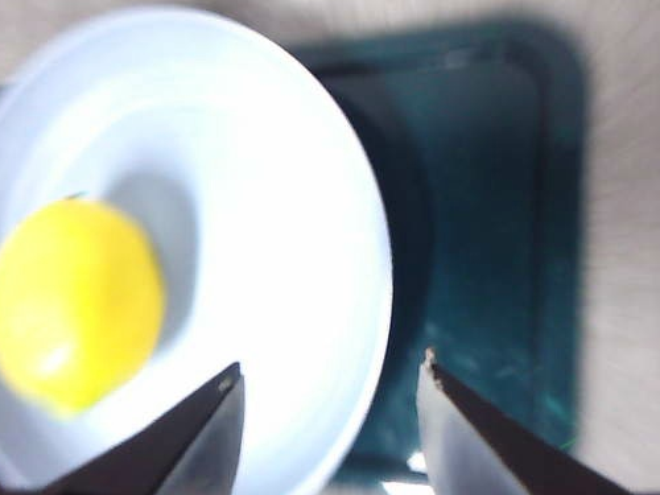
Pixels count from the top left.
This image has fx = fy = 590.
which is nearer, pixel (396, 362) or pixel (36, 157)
Pixel (396, 362).
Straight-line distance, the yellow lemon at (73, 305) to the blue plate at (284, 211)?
0.077 m.
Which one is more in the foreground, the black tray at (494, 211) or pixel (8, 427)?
The black tray at (494, 211).
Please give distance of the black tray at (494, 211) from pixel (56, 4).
0.215 m.
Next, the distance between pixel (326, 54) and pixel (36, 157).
0.128 m.
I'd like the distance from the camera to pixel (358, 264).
0.202 m.
